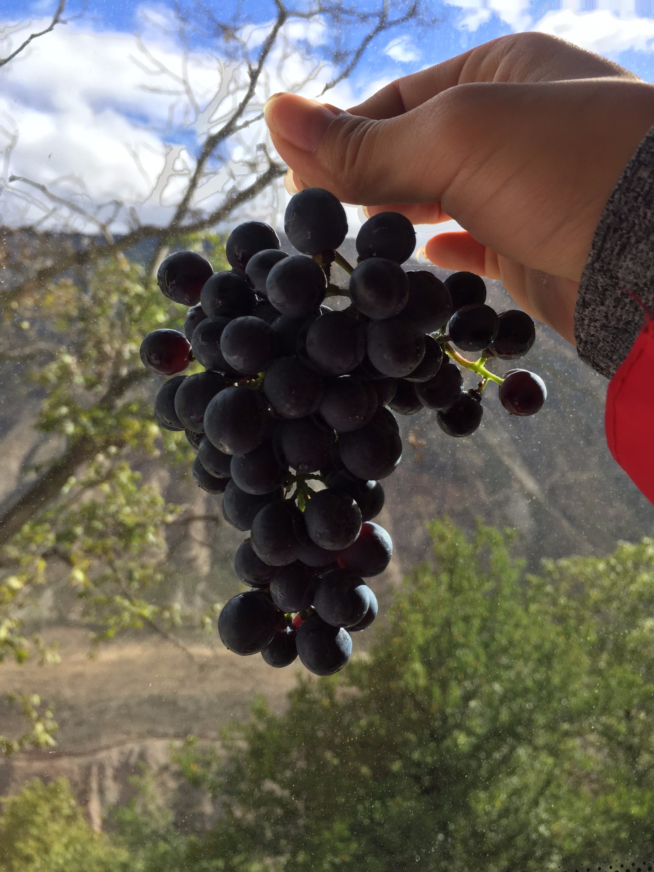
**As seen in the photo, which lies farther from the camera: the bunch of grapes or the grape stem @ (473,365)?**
the grape stem

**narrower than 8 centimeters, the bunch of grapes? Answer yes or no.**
no

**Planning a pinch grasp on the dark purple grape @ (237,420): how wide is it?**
approx. 2 centimeters

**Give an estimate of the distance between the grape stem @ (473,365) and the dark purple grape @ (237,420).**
approx. 9 centimeters

